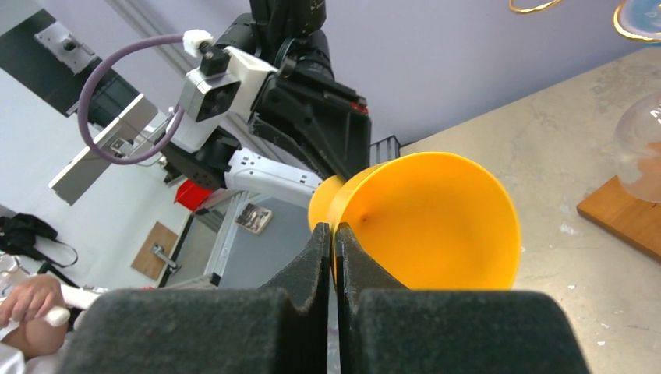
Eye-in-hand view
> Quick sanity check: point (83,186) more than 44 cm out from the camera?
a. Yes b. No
a
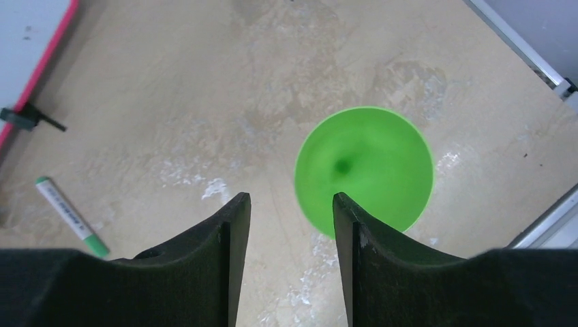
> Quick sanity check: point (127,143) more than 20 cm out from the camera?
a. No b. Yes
b
